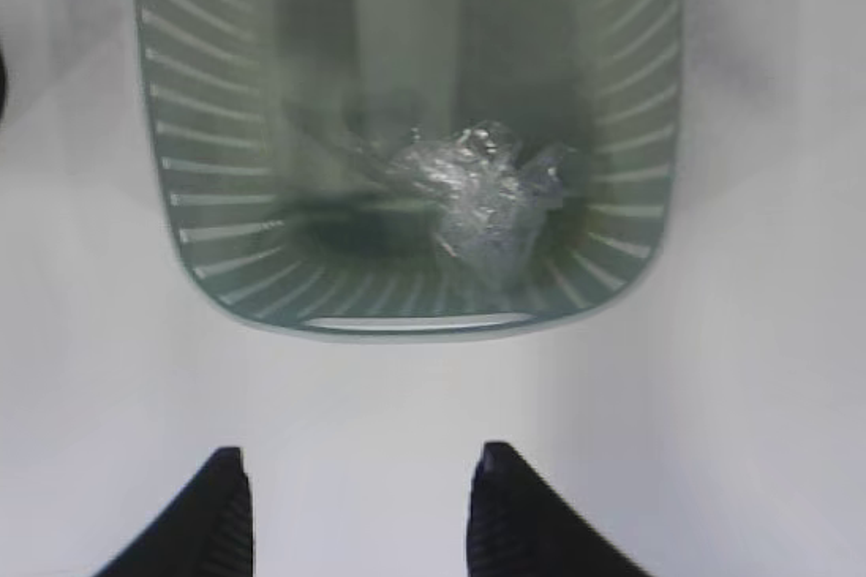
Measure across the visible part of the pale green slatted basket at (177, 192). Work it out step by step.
Real size ≈ 15.3 cm
Edges: (152, 146), (677, 146)
Size in pixels = 677 - 152 = 525 px
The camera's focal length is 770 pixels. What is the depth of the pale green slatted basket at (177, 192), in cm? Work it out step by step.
Depth = focal length * real size / size in pixels = 770 * 15.3 / 525 = 22.4 cm
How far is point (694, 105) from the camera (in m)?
0.293
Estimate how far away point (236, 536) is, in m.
0.101
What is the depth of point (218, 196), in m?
0.272
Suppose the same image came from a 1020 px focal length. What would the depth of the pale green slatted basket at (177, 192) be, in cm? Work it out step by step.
Depth = focal length * real size / size in pixels = 1020 * 15.3 / 525 = 29.7 cm
